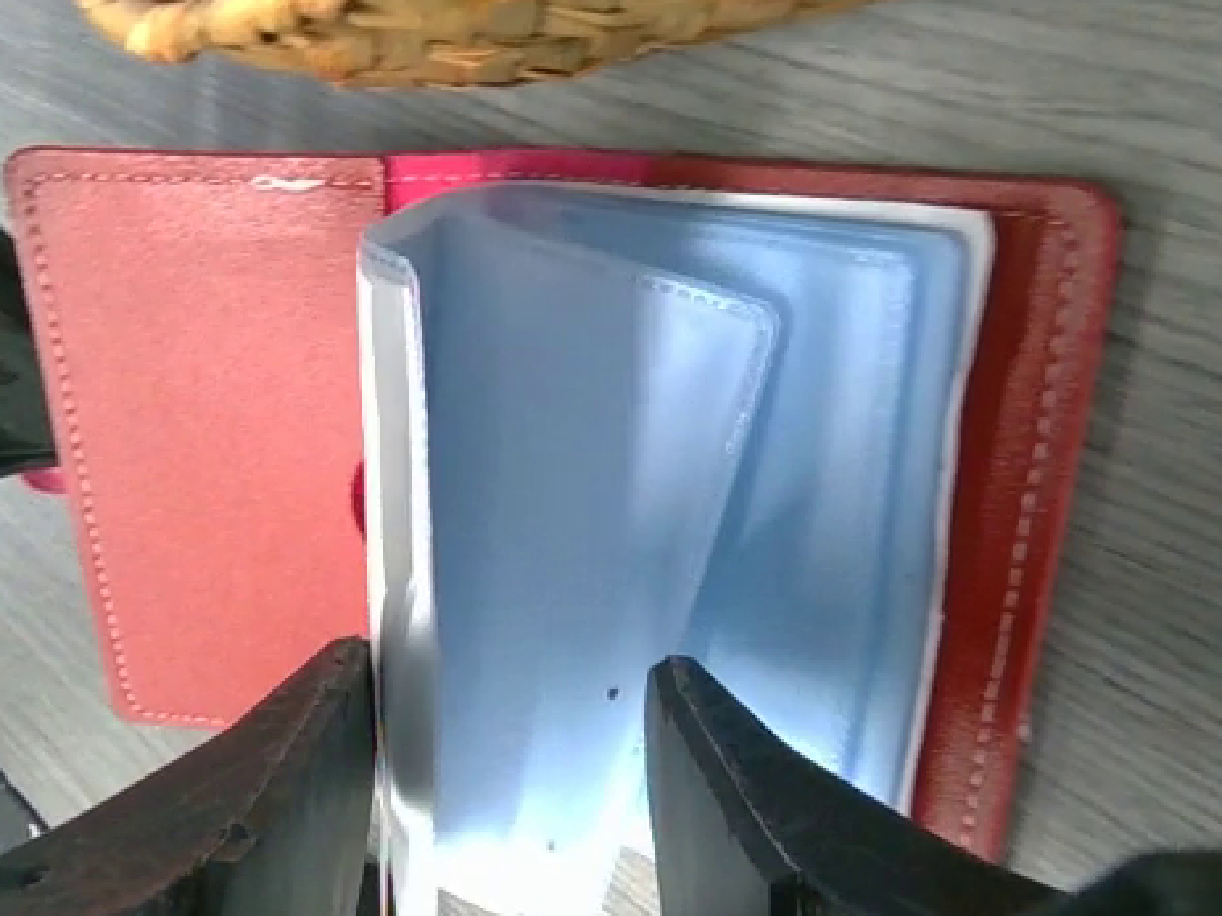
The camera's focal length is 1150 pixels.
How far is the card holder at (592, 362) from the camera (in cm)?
13.8
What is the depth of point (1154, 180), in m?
0.115
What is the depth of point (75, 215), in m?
0.166
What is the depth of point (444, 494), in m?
0.132
